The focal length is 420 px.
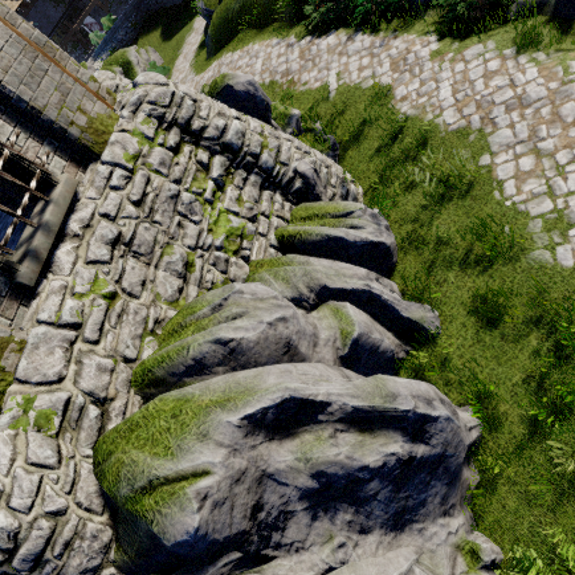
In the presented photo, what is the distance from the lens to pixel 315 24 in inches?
560

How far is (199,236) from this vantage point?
6665mm

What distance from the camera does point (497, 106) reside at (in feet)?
28.1

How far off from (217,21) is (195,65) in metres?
2.48

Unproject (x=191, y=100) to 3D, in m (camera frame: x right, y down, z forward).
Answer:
(-1.68, -3.25, 7.09)

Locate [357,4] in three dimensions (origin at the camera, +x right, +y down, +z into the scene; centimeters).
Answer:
(207, -858, 1271)

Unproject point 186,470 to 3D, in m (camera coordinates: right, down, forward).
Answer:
(-0.95, 1.69, 3.93)

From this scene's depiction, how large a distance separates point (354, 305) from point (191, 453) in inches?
157

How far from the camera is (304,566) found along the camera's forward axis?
454 cm

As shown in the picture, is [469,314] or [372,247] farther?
[372,247]

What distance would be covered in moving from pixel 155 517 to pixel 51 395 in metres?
1.72

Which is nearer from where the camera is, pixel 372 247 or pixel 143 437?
pixel 143 437

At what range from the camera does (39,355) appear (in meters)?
4.51

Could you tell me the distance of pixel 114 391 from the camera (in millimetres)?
4815

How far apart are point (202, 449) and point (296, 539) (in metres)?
1.52

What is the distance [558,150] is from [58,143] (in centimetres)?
802

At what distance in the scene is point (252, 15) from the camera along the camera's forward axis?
54.3ft

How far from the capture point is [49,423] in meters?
4.27

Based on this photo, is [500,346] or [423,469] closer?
[423,469]

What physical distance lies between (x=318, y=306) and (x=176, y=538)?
3905 mm

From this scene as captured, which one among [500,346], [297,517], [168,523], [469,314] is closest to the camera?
[168,523]

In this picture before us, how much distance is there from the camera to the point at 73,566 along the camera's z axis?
3900 mm

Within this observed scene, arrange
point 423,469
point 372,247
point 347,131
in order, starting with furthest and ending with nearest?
point 347,131 → point 372,247 → point 423,469
